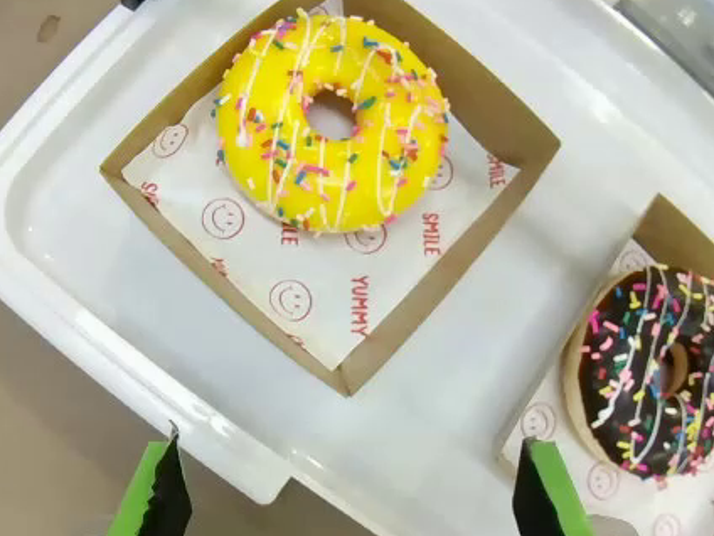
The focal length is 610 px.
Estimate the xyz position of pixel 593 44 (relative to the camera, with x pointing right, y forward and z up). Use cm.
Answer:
(13.0, 30.1, 12.2)

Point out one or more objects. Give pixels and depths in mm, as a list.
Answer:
- yellow sprinkled donut (332,122): 247 mm
- chocolate sprinkled donut (666,368): 246 mm

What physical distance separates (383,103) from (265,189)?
5.8 cm

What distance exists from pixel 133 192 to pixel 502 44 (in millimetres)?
192

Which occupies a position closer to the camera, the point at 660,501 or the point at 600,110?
the point at 660,501

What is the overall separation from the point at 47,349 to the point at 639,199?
0.288m

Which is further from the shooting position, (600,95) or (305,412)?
(600,95)

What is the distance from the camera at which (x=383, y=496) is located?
0.769 ft

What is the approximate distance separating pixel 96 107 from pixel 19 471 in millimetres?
159

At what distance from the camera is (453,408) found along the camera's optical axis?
0.824 ft

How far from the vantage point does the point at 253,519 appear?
23.4cm

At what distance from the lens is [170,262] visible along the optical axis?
0.786ft

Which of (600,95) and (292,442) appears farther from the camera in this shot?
(600,95)

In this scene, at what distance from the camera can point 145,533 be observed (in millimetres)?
103

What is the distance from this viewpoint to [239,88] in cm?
22.4

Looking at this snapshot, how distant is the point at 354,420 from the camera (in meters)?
0.242

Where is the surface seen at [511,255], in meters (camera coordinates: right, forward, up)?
(0.069, 0.268, 0.006)

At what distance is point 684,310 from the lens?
0.764ft
